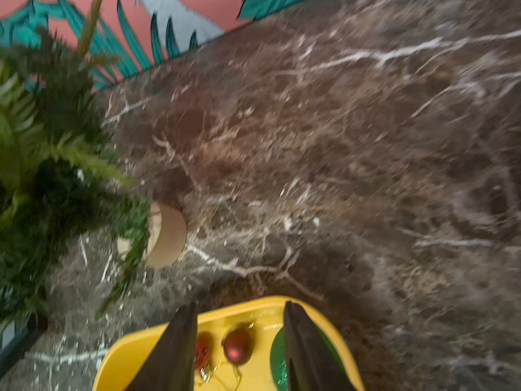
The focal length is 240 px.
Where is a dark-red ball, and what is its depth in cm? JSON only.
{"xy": [238, 344], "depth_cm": 22.7}
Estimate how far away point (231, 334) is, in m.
0.236
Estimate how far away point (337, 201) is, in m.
0.251
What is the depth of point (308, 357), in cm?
6.7
